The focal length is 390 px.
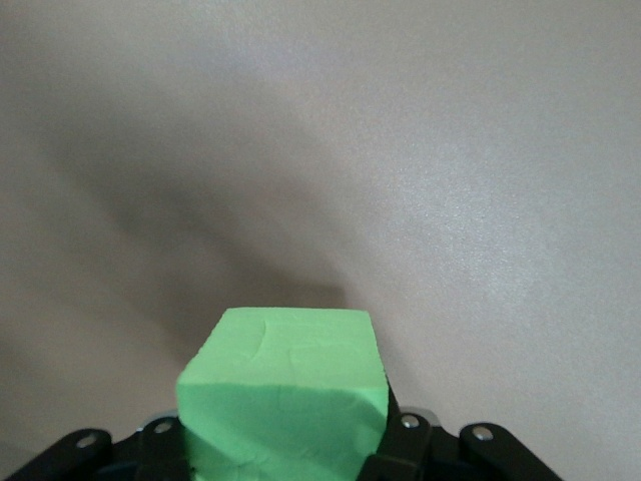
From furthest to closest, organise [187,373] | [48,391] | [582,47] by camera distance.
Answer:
1. [48,391]
2. [582,47]
3. [187,373]

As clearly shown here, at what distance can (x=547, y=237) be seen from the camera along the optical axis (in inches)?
7.31

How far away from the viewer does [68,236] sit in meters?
0.197

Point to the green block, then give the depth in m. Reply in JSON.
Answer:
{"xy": [284, 401], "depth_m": 0.104}

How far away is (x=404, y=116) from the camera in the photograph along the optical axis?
0.181 meters

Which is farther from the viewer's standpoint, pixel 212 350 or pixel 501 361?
pixel 501 361

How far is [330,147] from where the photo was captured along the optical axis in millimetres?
185

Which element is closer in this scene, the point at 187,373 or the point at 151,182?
the point at 187,373

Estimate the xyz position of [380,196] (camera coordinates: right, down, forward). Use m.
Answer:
(0.028, -0.022, 0.187)

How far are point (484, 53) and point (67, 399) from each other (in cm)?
27.7

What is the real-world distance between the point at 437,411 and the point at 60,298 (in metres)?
0.206

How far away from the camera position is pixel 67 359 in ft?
0.679

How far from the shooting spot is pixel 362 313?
6.28 inches

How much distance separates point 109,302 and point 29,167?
78mm

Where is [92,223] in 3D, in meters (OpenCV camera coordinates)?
(-0.117, -0.009, 0.196)

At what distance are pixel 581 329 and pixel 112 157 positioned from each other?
9.76 inches

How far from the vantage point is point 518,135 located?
18.0cm

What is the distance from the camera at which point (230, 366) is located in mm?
111
